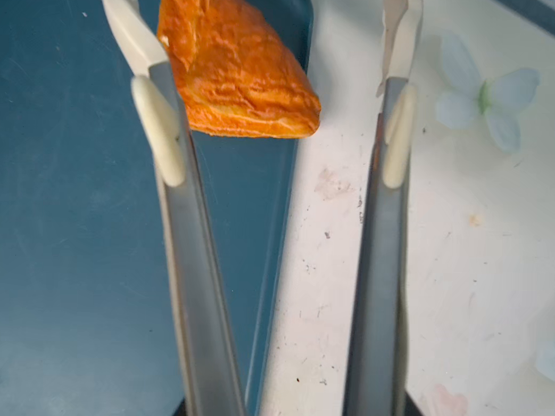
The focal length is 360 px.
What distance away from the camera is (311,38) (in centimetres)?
28.8

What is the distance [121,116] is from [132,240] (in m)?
0.086

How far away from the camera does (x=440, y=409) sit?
303 millimetres

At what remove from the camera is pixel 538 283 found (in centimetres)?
32.0

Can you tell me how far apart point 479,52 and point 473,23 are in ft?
0.087

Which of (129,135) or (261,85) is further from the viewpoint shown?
(129,135)

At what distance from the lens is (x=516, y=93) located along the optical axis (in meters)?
0.321

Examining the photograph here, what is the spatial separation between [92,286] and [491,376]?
0.327 m

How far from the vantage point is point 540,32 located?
32.6 centimetres

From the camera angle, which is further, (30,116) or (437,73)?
(437,73)

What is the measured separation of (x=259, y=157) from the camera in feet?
0.923

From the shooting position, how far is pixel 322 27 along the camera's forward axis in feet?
0.975

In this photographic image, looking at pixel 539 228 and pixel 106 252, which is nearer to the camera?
pixel 106 252

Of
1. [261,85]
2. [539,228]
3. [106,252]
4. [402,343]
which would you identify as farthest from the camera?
[539,228]

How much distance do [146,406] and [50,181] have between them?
0.163 meters

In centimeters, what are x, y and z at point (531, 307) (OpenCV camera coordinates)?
(22.6, 8.1, 31.8)

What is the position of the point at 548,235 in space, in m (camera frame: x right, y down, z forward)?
(0.248, 0.023, 0.322)

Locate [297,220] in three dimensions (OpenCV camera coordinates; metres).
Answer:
(0.017, 0.009, 0.289)

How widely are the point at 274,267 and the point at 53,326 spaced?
0.156 m

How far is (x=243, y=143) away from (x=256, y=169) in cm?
2.1

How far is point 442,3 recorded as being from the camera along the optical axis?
1.029 feet

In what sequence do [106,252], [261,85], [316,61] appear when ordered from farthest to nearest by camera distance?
[316,61] → [106,252] → [261,85]

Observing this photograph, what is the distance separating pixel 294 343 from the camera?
286 mm
